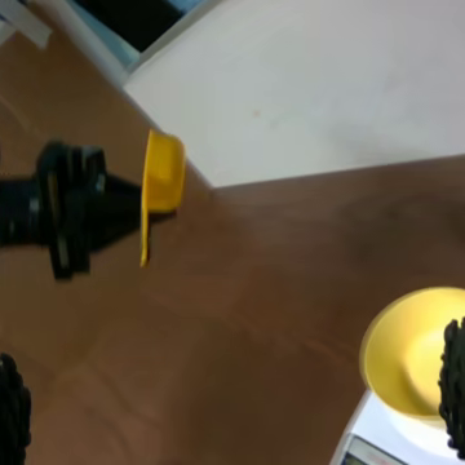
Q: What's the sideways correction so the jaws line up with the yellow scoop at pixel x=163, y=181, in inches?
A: left: 1.7
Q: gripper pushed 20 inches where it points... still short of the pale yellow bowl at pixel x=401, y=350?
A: No
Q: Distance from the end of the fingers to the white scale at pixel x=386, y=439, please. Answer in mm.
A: 355
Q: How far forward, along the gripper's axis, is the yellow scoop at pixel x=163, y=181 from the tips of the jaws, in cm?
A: 23.2
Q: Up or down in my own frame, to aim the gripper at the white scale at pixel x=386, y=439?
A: down
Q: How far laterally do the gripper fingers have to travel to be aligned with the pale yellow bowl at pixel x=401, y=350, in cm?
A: right: 17.0
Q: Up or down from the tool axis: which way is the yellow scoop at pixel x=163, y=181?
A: down
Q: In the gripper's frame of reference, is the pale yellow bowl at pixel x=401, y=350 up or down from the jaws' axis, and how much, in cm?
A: down: 19.5
